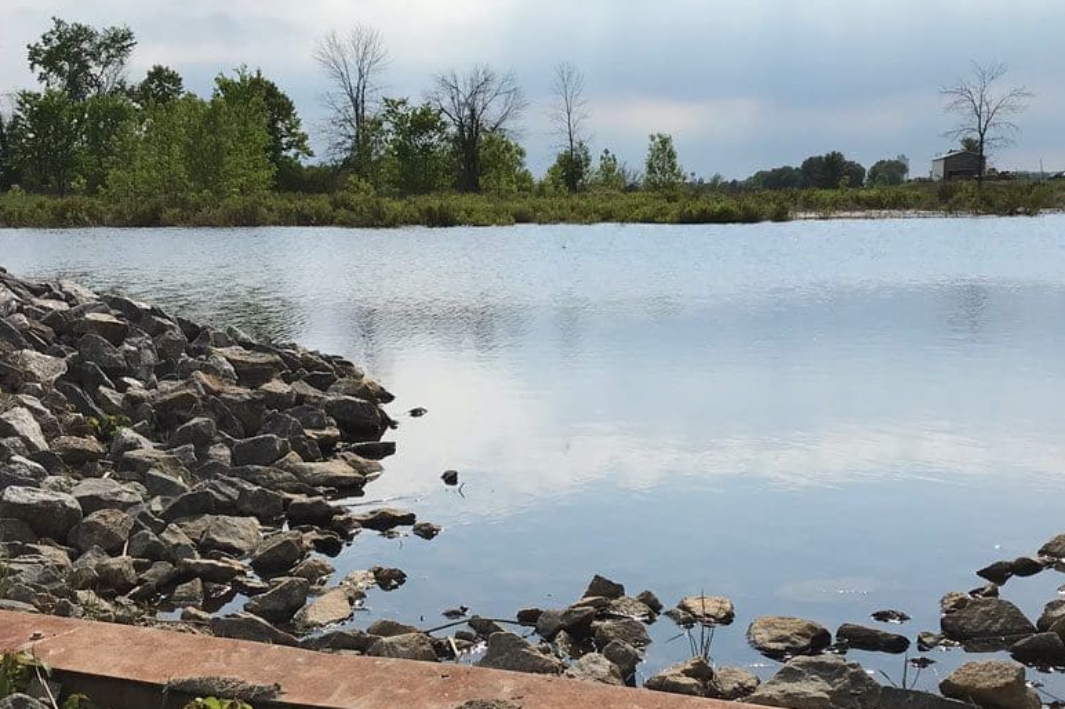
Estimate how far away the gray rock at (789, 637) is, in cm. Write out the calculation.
Endpoints: (746, 635), (832, 641)
Physical size: about 27.4 cm
Size in the image = sqrt((832 - 746)^2 + (641 - 635)^2) = 86 px
Focal length: about 1250 px
Depth = focal length * physical size / size in the image = 1250 * 27.4 / 86 = 398.3 cm
